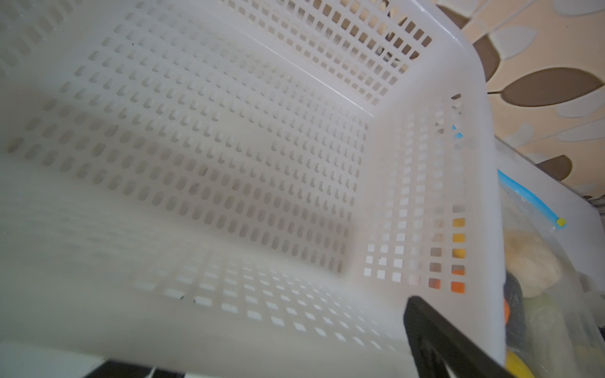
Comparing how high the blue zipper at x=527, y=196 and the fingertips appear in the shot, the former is higher.
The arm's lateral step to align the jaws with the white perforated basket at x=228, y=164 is 6.1 cm to the left.
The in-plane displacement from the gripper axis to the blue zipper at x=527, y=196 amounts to 34.5 cm to the right and 6.4 cm down.
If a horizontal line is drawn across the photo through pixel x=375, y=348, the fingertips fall above it.
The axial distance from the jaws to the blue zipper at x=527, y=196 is 21.3 cm.
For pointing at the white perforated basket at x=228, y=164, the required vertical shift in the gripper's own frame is up.
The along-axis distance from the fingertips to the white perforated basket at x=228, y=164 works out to 11.2 cm.
